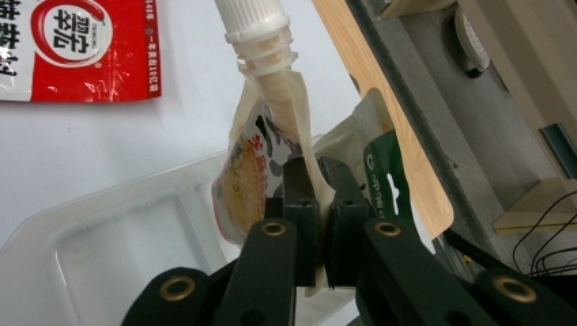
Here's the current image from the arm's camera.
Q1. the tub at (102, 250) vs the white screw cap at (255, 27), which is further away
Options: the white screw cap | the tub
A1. the tub

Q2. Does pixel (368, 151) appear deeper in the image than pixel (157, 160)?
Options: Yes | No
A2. No

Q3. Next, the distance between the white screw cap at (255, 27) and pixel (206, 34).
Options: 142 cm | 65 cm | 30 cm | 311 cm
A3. 30 cm

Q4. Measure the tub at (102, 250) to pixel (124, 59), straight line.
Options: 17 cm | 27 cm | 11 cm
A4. 17 cm

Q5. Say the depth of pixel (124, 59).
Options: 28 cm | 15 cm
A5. 28 cm

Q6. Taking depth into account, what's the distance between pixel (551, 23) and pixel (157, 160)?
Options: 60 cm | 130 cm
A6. 130 cm

